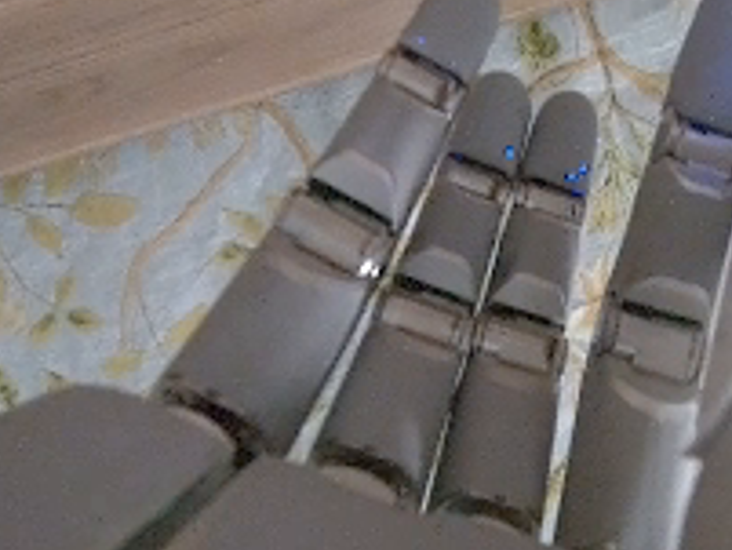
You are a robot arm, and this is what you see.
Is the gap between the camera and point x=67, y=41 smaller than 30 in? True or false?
true
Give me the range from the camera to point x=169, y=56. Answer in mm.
450 mm or so.
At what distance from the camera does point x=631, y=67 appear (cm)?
Looks like 50.5 cm.
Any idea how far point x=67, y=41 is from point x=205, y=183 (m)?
About 0.151 m, straight-line.
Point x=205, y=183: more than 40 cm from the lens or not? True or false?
true
